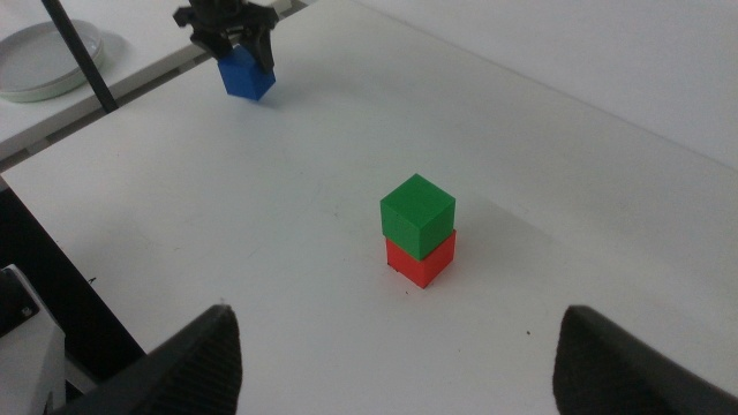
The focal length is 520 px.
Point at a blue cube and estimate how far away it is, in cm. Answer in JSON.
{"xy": [247, 82], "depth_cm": 69.9}
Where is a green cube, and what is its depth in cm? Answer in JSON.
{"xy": [419, 206], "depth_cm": 46.8}
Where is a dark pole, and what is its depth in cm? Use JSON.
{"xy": [75, 39], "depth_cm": 66.3}
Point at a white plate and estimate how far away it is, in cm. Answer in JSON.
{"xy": [42, 74], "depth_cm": 79.1}
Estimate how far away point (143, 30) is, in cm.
88.2
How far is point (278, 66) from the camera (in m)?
0.802
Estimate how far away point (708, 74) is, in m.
0.570
